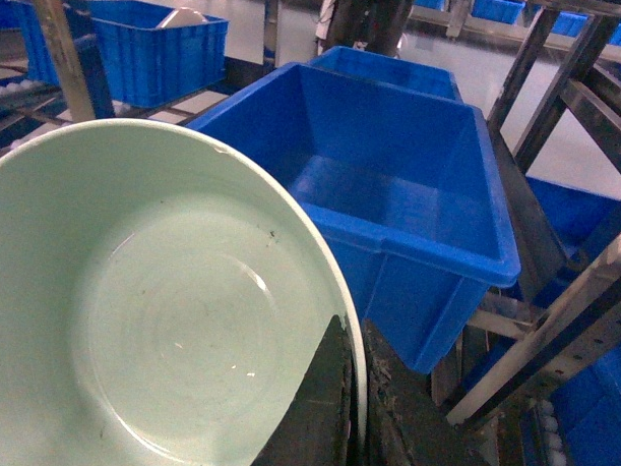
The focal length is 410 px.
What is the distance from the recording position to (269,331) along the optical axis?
0.412ft

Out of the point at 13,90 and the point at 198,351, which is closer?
the point at 198,351

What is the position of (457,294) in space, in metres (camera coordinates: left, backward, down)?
(-0.132, -0.369, 0.056)

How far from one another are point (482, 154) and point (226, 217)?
0.506 meters

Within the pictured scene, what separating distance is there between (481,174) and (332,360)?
19.30 inches

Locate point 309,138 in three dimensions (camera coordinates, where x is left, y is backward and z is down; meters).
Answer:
(0.003, -0.820, -0.186)

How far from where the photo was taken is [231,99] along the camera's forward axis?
0.537m

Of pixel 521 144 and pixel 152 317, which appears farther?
pixel 521 144

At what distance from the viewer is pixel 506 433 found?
0.815m

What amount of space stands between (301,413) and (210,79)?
117.8cm

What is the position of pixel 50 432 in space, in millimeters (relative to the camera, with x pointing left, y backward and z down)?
(80, -125, 61)

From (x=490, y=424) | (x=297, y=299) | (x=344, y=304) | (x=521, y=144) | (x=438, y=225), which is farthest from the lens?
(x=521, y=144)

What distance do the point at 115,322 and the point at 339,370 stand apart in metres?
0.090

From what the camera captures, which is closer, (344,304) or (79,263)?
(344,304)

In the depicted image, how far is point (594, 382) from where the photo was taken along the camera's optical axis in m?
0.729

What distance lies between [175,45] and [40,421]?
0.952m

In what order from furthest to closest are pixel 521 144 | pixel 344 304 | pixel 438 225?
pixel 521 144 → pixel 438 225 → pixel 344 304

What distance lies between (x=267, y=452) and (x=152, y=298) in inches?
3.37

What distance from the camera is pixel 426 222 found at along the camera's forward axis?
702 millimetres

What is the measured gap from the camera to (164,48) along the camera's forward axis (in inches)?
34.65

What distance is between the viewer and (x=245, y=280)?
0.419 feet

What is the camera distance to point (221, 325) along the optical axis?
130mm

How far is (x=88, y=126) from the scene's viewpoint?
0.094 metres
